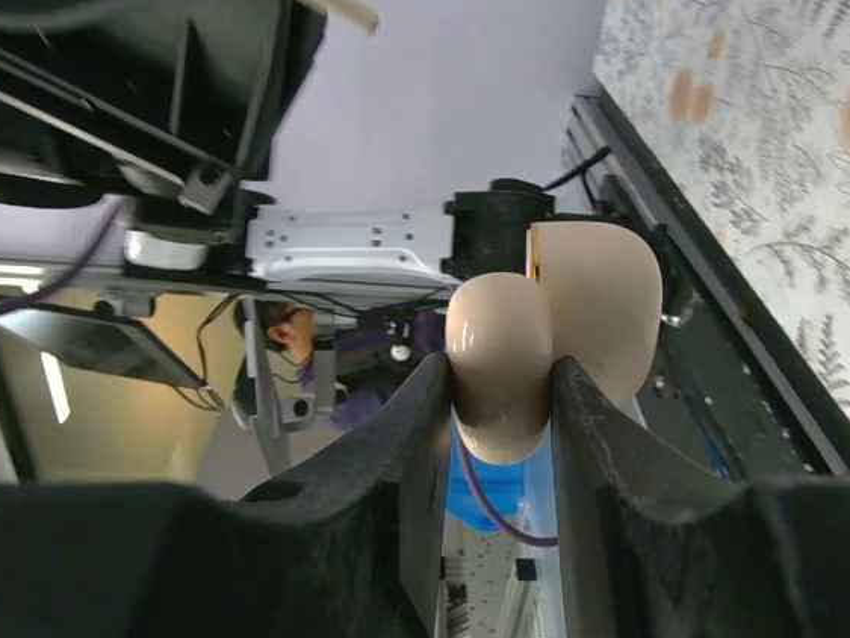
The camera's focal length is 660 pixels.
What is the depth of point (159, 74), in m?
0.193
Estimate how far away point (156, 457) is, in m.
3.313
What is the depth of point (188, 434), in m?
3.265
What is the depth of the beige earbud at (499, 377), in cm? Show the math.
Real size ≈ 4.0 cm
Edges: (499, 274), (499, 463)
Size in the image = 463 - 274 = 189 px
Distance from the camera = focal length · real size / size in the image = 660 · 4.0 / 189 = 14.0 cm
